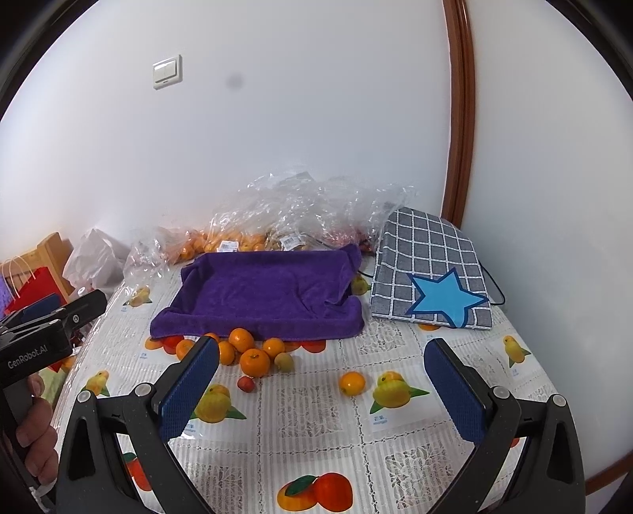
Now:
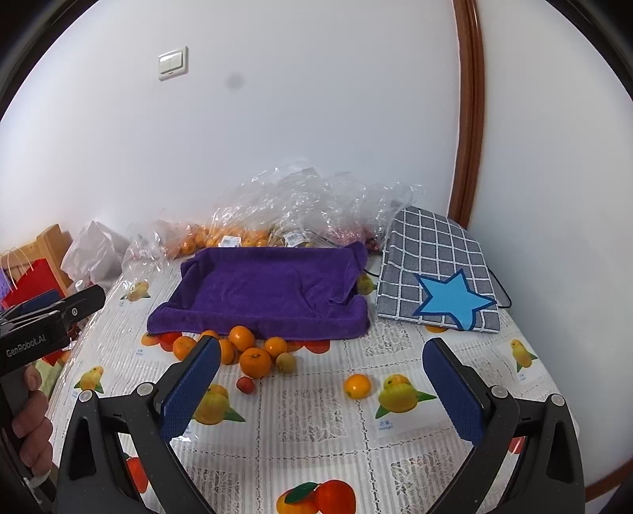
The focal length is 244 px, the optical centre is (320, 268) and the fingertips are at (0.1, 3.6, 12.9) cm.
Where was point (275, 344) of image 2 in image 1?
[273, 344]
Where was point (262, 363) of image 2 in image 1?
[261, 363]
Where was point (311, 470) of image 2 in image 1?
[310, 464]
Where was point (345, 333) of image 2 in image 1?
[341, 333]
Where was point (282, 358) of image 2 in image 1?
[280, 358]
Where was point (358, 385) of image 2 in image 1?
[353, 382]
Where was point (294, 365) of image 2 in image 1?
[292, 364]
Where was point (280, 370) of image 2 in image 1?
[279, 369]
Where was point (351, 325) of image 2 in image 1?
[346, 325]
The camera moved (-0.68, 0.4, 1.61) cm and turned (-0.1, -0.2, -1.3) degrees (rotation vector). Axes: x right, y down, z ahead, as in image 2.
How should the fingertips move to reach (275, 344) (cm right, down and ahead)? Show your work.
In image 1: (273, 344)
Lens distortion: small
With the camera's turn undone = (273, 344) rotated by (0.1, 0.2, 1.3) degrees = (272, 342)
Shift in x = 272 - 275 = -3 px, too small to triangulate
Estimated depth: about 32.3 cm
Right of the camera: about -6.3 cm
Down from the camera: about 10.4 cm
Offset = (right, down, depth) - fingertips = (-6.3, 10.4, 32.3) - (0.1, 3.6, 12.9) = (-6.4, 6.8, 19.4) cm
Would the fingertips close on that exact spot? no
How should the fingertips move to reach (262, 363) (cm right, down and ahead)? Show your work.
In image 1: (261, 363)
Lens distortion: small
With the camera's turn undone = (261, 363) rotated by (0.1, 0.2, 1.3) degrees = (260, 361)
Shift in x = 260 - 262 = -2 px, too small to triangulate
Estimated depth: about 29.2 cm
Right of the camera: about -7.6 cm
Down from the camera: about 12.2 cm
Offset = (right, down, depth) - fingertips = (-7.6, 12.2, 29.2) - (0.1, 3.6, 12.9) = (-7.7, 8.6, 16.3) cm
Would the fingertips close on that exact spot? no
